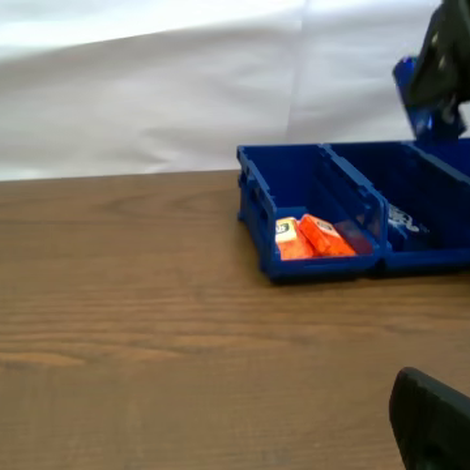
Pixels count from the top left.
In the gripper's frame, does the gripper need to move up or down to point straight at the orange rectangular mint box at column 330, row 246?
Shift down.
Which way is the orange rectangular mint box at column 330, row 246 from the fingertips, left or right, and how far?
It comes to 122 mm to the right.
